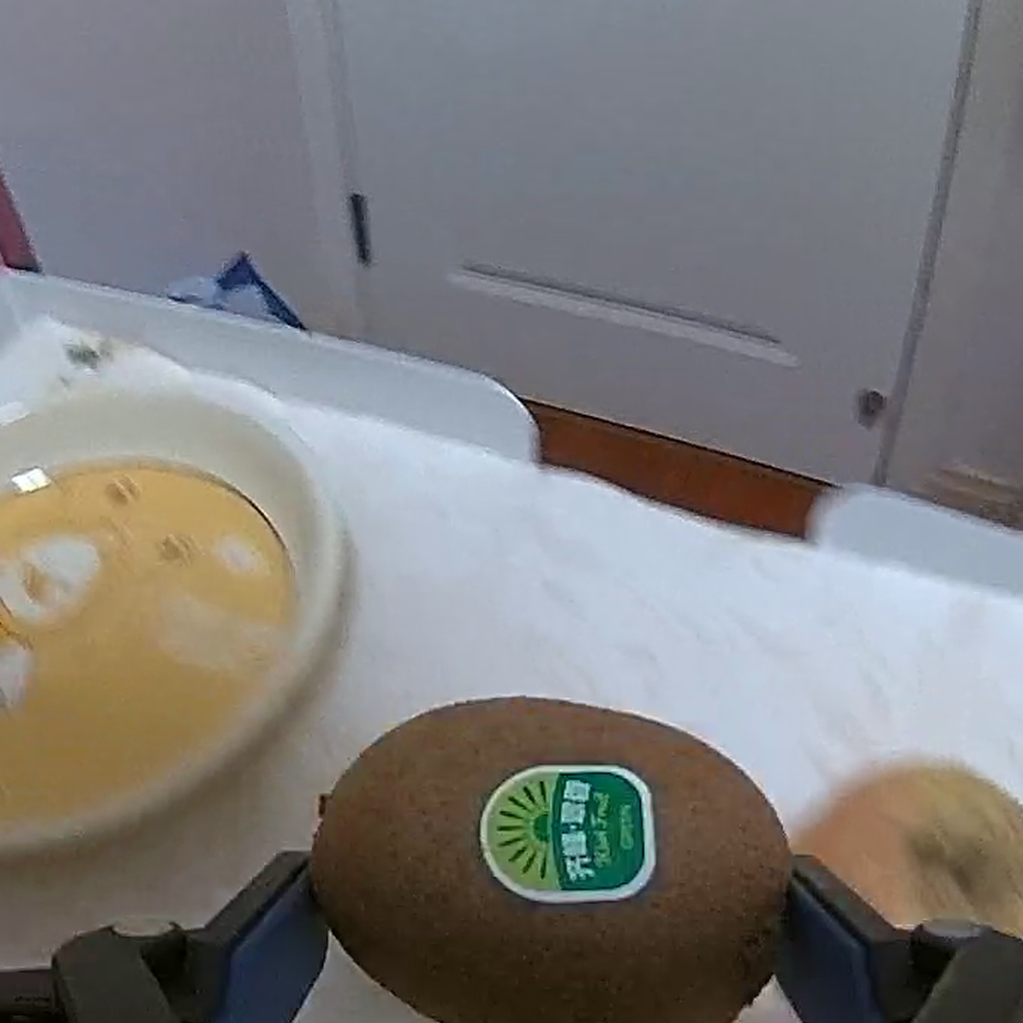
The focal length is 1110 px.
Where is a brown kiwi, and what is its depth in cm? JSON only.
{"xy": [551, 880], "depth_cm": 11.8}
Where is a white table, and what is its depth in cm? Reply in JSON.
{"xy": [676, 622], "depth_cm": 35.7}
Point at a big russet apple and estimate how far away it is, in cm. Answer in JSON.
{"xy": [938, 837], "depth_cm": 23.7}
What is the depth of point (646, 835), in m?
0.120
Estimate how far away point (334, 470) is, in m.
0.406
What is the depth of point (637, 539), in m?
0.379
